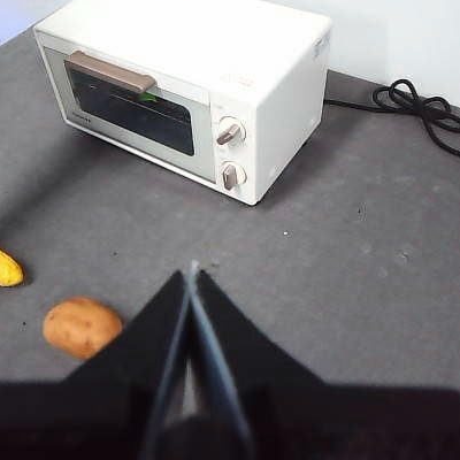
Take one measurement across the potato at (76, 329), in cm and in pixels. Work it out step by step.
True size ≈ 6.6 cm
Endpoints: (58, 348), (102, 304)
Size in pixels = √((102 − 58)² + (348 − 304)²) = 62 px
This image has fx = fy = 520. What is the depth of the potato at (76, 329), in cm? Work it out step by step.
Depth = focal length × true size / size in pixels = 520 × 6.6 / 62 = 55.4 cm
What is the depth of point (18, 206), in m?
0.762
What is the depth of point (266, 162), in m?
0.675
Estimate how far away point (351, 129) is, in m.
0.832
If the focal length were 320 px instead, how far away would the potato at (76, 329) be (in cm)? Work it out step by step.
Depth = focal length × true size / size in pixels = 320 × 6.6 / 62 = 34.1 cm
